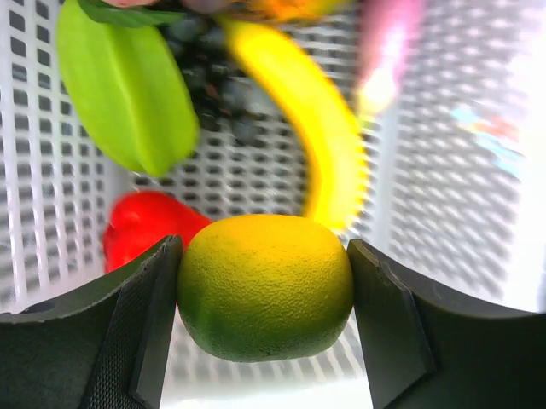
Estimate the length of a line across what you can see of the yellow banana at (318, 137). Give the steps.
True span ≈ 12.7 cm
Endpoints: (270, 27), (355, 219)
Span in the image = √((355 − 270)² + (219 − 27)²) = 210 px
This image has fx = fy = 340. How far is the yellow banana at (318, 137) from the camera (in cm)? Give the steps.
Distance = focal length × true span ÷ span in the image = 340 × 12.7 ÷ 210 = 20.6 cm
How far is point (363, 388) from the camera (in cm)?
16.1
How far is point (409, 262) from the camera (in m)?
0.224
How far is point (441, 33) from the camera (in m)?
0.200
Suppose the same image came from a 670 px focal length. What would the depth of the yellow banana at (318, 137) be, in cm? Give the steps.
Distance = focal length × true span ÷ span in the image = 670 × 12.7 ÷ 210 = 40.5 cm
